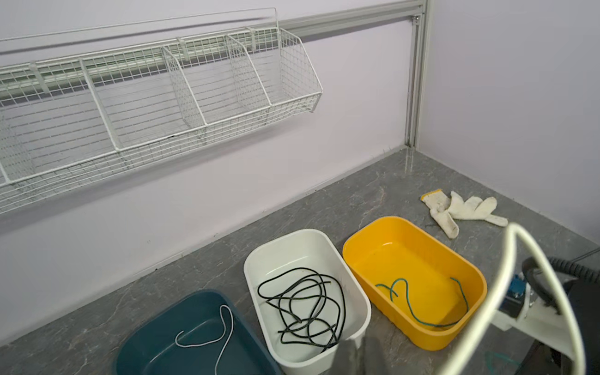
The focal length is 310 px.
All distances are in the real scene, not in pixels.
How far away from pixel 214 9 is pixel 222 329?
527 mm

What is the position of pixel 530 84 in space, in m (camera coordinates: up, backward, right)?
(0.224, -0.637, 0.533)

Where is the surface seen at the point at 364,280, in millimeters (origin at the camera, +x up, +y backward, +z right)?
(-148, -524, 113)

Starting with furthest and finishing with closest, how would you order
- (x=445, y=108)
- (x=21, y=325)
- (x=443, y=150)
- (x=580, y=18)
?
(x=443, y=150), (x=445, y=108), (x=21, y=325), (x=580, y=18)

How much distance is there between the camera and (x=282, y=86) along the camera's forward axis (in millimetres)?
717

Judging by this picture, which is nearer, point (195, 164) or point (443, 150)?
point (195, 164)

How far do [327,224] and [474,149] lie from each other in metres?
0.475

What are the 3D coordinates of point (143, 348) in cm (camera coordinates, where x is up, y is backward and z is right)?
(-23.2, -53.3, -23.3)

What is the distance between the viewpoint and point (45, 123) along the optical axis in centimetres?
55.7

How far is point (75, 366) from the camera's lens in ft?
1.880

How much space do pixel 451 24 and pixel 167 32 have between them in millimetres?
667

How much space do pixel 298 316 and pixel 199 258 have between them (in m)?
0.273

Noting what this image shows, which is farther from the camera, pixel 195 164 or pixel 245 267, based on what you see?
pixel 195 164

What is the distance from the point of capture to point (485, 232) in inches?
25.28

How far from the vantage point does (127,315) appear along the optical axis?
0.634 meters

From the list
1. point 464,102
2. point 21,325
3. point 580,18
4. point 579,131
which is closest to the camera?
point 580,18

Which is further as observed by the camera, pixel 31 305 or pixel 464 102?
pixel 464 102

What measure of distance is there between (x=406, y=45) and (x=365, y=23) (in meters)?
0.199

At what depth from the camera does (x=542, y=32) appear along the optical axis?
58.2cm

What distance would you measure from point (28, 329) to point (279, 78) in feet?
2.095

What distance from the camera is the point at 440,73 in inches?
33.00

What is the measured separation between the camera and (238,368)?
511 mm

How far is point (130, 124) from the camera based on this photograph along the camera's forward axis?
61.2cm
